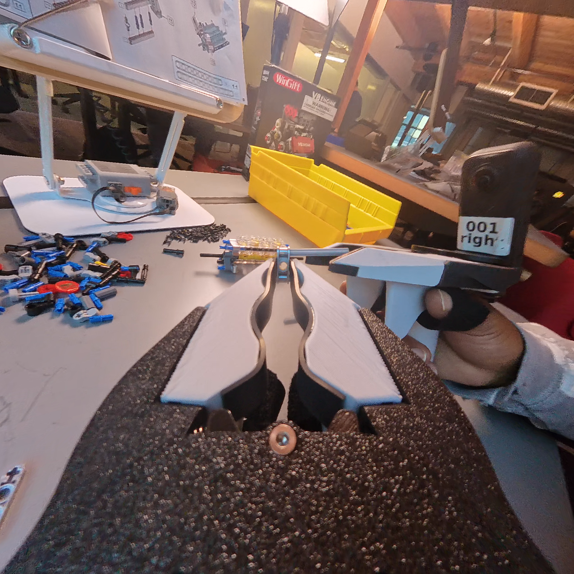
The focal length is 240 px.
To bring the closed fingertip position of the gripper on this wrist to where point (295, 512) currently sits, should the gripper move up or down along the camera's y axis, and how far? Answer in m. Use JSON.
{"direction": "down", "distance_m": 0.054}

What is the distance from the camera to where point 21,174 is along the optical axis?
1.105 feet

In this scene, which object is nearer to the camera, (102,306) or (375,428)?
(375,428)

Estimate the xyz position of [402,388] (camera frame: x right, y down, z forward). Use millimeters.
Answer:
(32, 28, 67)

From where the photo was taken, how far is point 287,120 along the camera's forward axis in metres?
0.60

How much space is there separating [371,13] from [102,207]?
467.7 centimetres

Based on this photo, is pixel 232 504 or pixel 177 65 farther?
pixel 177 65

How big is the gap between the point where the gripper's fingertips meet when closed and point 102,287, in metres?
0.19

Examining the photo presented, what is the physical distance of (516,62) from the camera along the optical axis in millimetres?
4638

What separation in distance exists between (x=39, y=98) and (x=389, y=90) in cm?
649.0

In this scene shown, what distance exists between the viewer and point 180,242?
331mm

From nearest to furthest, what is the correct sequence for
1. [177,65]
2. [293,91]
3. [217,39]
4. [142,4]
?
[142,4] < [177,65] < [217,39] < [293,91]

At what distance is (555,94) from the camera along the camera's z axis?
185.30 inches

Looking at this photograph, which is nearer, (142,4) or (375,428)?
(375,428)

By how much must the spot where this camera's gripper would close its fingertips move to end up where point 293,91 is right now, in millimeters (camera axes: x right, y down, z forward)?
(15, -440, 408)

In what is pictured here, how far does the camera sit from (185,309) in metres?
0.24

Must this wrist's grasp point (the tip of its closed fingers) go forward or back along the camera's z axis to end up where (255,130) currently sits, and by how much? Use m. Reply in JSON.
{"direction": "forward", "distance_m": 0.453}

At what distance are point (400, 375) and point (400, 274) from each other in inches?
3.12

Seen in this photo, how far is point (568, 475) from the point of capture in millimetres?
249

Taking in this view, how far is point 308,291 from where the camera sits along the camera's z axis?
0.11 meters

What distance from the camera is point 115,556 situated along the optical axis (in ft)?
0.12

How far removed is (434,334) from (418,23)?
252.99 inches

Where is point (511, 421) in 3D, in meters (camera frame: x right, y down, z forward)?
(0.240, 0.144, 0.258)

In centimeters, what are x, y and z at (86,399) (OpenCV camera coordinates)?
(-13.0, 7.3, 15.6)

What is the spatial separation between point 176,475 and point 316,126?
0.75 metres

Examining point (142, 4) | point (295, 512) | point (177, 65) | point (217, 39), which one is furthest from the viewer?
point (217, 39)

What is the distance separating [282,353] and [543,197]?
492.9 centimetres
